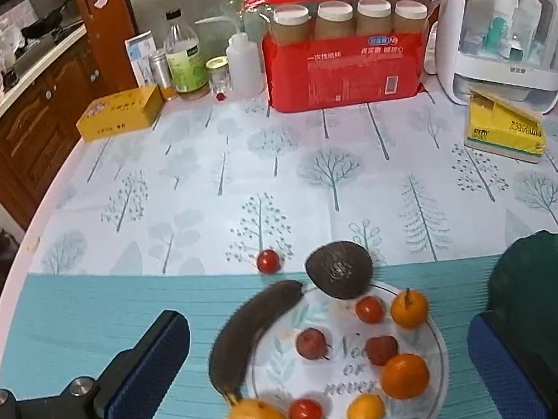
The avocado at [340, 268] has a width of 6.2 cm.
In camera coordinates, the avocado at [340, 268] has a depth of 33.2 cm.
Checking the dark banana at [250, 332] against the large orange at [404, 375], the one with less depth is the large orange.
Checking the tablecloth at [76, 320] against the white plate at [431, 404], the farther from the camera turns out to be the tablecloth.
